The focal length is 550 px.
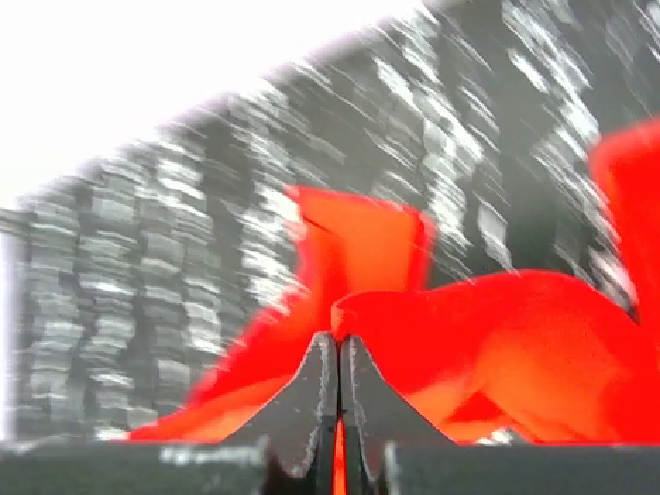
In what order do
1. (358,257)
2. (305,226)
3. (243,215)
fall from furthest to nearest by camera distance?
(243,215), (305,226), (358,257)

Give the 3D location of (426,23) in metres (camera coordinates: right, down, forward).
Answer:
(0.105, -0.241, 0.603)

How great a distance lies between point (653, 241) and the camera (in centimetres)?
43.2

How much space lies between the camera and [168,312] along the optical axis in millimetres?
692

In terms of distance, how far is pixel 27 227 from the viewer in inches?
34.71

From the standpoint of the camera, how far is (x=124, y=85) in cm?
68.7

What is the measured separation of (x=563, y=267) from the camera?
47.5 centimetres

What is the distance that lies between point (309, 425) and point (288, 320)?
20.48 inches

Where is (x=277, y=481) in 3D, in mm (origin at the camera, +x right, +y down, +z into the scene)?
(-4, 17, 40)

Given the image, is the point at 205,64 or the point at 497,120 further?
the point at 205,64

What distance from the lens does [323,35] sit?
0.66m

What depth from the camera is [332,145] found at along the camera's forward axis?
0.63 metres

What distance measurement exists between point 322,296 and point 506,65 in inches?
11.73

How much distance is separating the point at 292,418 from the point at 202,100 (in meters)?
0.71

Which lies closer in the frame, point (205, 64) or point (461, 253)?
point (461, 253)

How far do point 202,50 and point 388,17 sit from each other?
0.22 m

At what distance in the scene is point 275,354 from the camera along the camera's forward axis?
1.967 ft

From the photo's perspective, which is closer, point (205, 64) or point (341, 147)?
point (341, 147)

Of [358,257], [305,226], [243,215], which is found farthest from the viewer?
[243,215]

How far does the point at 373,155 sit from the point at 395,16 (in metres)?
0.17

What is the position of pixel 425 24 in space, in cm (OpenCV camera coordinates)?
(10.3, -24.0, 60.4)

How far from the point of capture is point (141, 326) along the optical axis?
70.9cm

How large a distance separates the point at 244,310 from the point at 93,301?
26.3cm
